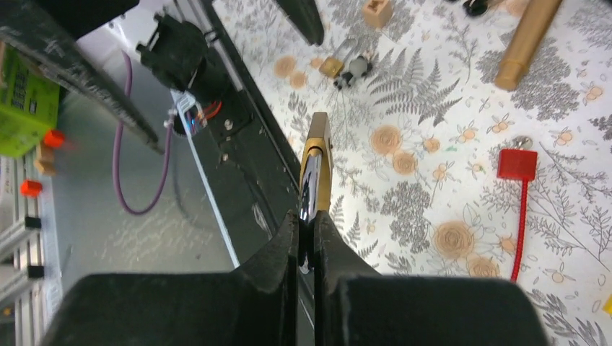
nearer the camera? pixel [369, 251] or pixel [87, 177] pixel [369, 251]
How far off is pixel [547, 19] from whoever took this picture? 13.7 inches
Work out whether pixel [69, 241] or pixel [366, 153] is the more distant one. pixel [69, 241]
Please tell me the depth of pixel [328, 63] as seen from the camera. 18.3 inches
